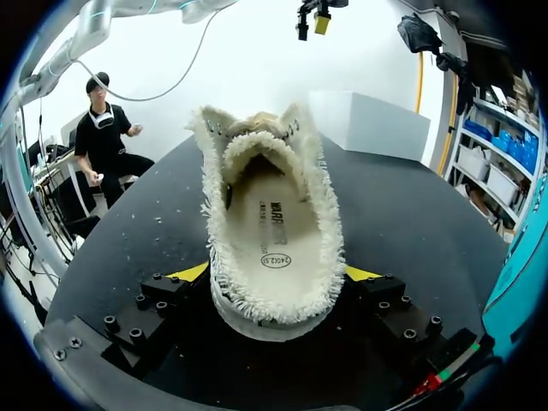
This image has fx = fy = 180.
Estimate the camera's range to the insole seen at <272, 226>. Answer in cm. Tell me briefly. Answer: That's 12.4 centimetres.
Between the point at <278, 229> and the point at <182, 221>, which is nearer the lens? Tell me briefly. Answer: That's the point at <278, 229>.
Does the point at <176, 107> or the point at <185, 69> sit farther from the camera? Tell me briefly. Answer: The farther one is the point at <176, 107>.
